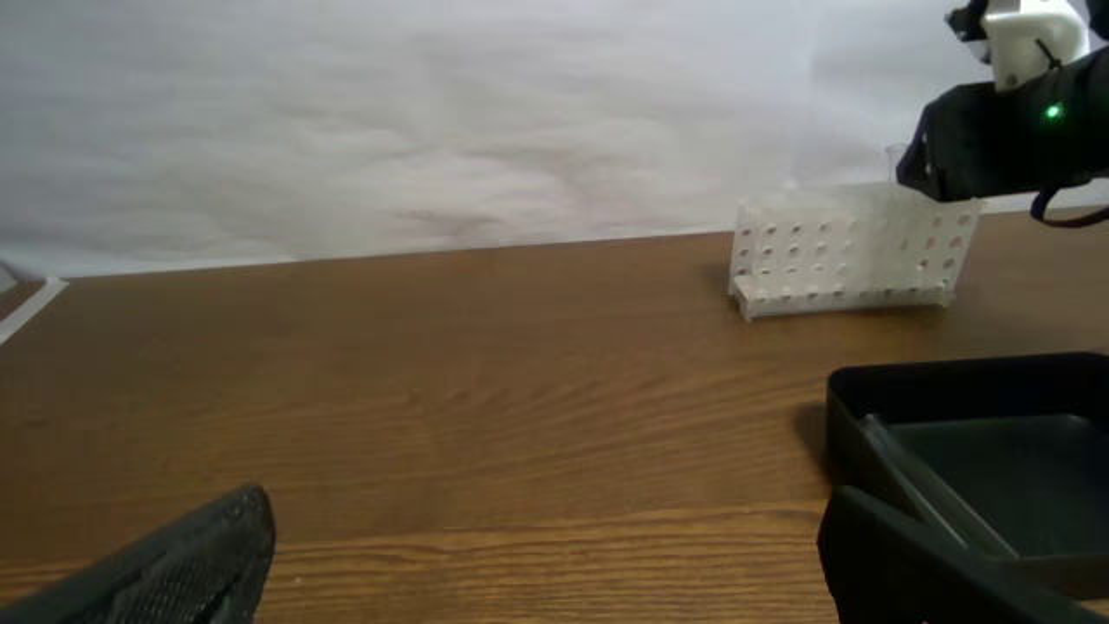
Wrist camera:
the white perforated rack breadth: 103mm
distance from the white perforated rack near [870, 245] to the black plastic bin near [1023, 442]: 177mm
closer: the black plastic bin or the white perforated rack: the black plastic bin
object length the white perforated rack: 188mm
